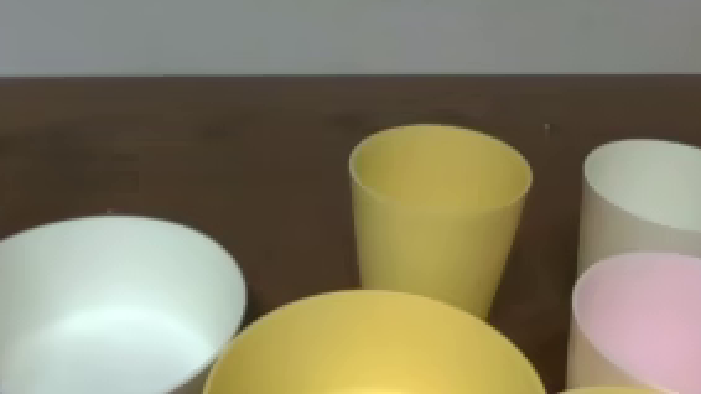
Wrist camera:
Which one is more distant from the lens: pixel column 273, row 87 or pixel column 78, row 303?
Pixel column 273, row 87
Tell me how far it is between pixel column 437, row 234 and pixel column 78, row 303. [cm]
16.4 cm
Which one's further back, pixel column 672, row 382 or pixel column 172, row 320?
Pixel column 172, row 320
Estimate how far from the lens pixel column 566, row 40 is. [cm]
63.9 cm
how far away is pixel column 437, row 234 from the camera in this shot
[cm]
31.6 cm
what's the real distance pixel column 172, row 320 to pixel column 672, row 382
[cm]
21.3 cm
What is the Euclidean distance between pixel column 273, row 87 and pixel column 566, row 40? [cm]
23.8 cm
